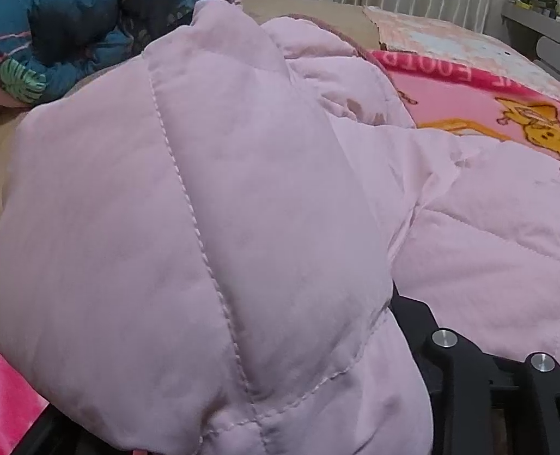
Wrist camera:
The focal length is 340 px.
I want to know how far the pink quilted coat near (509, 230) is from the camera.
125 millimetres
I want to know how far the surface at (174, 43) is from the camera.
74 millimetres
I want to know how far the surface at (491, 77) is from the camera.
559 millimetres
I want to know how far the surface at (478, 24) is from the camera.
2040 millimetres
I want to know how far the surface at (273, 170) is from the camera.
69 millimetres
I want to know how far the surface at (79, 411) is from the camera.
49 millimetres
